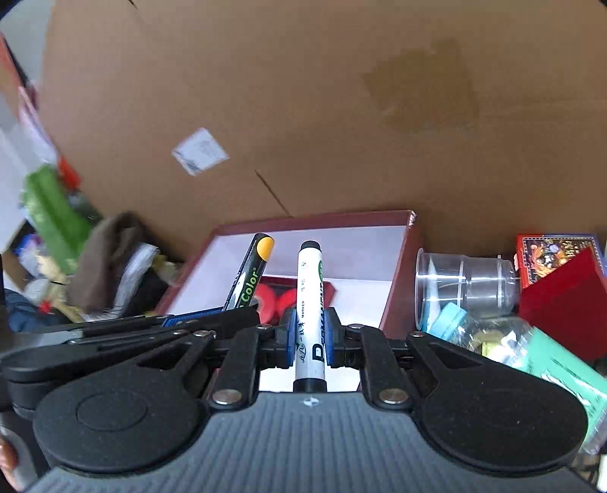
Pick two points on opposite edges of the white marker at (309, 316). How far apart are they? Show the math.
Real span ≈ 1.2 cm
Edge pixels: (297, 316), (323, 316)
Span in pixels = 323 - 297 = 26 px
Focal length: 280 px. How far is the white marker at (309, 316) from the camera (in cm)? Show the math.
Distance from the camera = focal length * real span / span in pixels = 280 * 1.2 / 26 = 12.9 cm
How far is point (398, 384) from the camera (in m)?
0.060
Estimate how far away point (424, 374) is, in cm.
6.8
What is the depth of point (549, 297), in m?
0.137
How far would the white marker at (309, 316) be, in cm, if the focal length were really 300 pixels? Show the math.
Distance from the camera = focal length * real span / span in pixels = 300 * 1.2 / 26 = 13.8 cm
